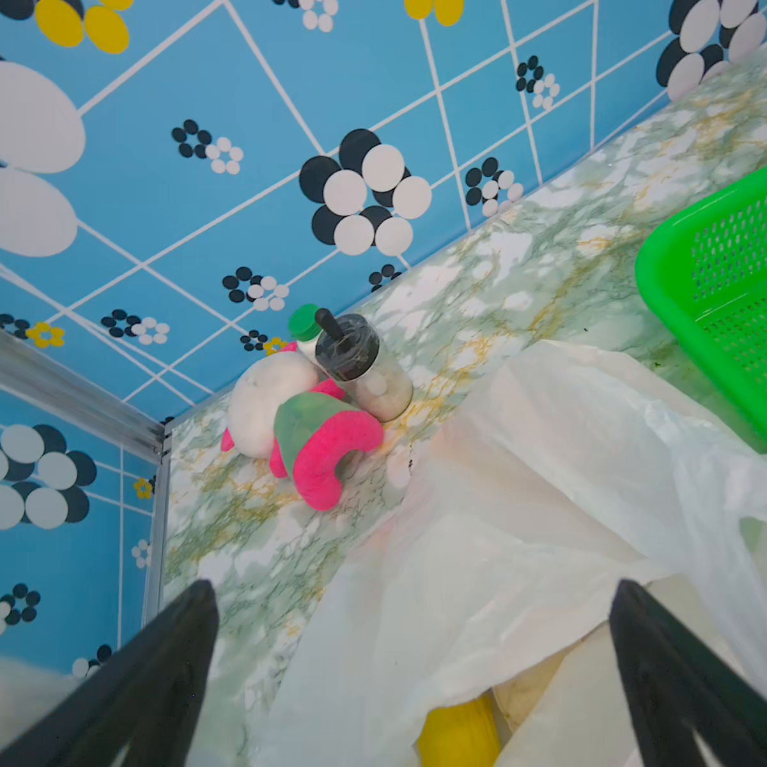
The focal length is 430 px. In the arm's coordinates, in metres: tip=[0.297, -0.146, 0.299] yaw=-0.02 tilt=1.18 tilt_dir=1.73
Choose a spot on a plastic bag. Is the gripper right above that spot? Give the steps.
Plastic bag: pixel (577, 459)
Where the gripper would land: (516, 663)
Offset right in the picture ≈ 0.044 m
Offset up in the picture ≈ 0.094 m
Picture right, in the arm's axes = (cos(yaw), sin(yaw)) = (cos(-0.02), sin(-0.02)) = (1.000, -0.020)
Picture up, in the arm's axes = (-sin(yaw), cos(yaw)) = (0.020, 1.000)
Move = offset right × picture right + offset up × picture up = 0.044 × (1.000, -0.020) + 0.094 × (0.020, 1.000) = (0.046, 0.093) m
New position = tip + move = (0.297, -0.146) + (0.046, 0.093) = (0.343, -0.053) m
Length of the move = √(0.046² + 0.093²) = 0.104 m
Lined up (within 0.02 m)? 0.104 ≥ 0.02, so no
